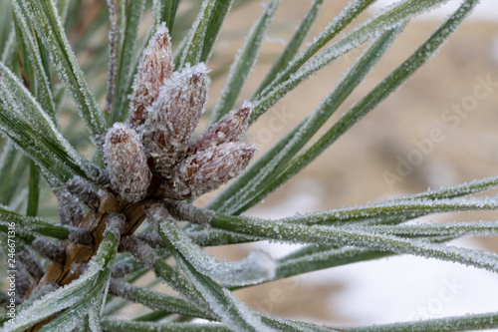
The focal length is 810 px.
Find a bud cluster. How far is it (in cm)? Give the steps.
Position in the image: (173, 133)
Opposite edges: (157, 29), (185, 198)
Size in pixels = √((185 − 157)² + (198 − 29)²) = 171 px
Real size ≈ 1.8 cm
Depth = focal length × real size ÷ size in pixels = 810 × 1.8 ÷ 171 = 8.5 cm
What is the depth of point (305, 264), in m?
0.106
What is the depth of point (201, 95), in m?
0.081
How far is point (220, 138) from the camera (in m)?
0.087
